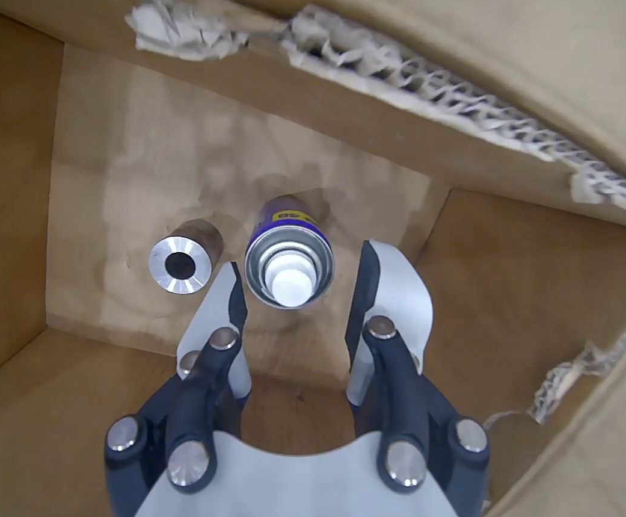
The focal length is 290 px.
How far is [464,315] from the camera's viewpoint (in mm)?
188

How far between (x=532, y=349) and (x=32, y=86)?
0.310 m

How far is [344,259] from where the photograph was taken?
9.71 inches

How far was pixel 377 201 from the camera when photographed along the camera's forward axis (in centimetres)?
23.1

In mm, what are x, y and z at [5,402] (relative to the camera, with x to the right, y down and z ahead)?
(-201, 95, 177)

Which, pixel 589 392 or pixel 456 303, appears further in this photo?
pixel 456 303

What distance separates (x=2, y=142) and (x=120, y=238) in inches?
3.60

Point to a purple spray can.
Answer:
[288, 259]

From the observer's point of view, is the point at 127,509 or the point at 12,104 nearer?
the point at 127,509

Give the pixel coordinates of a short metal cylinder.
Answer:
(180, 259)

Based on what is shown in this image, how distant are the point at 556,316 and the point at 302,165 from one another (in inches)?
6.86

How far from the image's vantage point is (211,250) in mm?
192

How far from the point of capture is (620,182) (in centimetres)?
7.7

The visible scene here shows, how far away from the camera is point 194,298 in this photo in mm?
245

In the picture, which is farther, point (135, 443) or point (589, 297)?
point (589, 297)

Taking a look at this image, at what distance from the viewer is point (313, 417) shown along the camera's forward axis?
0.854 ft

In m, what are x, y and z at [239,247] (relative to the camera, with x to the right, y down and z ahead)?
(-0.060, -0.007, 0.232)

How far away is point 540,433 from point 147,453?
154 millimetres

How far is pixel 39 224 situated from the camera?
20.0 cm
